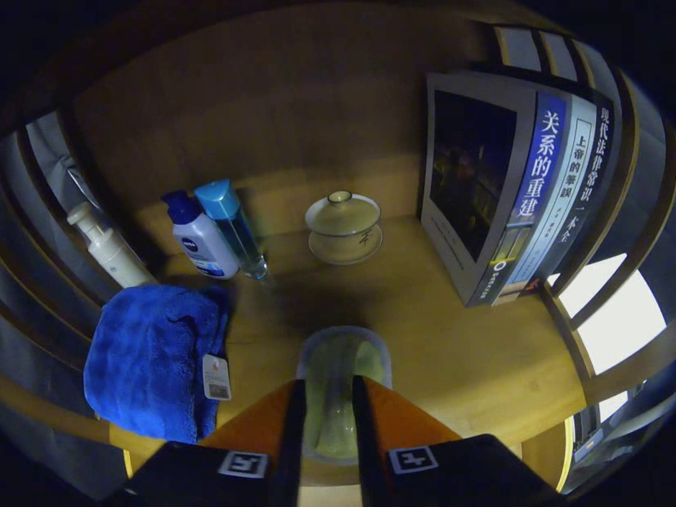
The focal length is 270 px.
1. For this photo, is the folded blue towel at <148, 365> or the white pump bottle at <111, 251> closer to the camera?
folded blue towel
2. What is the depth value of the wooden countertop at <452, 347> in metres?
0.230
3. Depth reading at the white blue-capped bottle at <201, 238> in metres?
0.270
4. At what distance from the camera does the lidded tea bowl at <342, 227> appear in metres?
0.285
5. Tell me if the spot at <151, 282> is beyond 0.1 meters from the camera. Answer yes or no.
Yes.
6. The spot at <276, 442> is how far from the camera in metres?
0.071
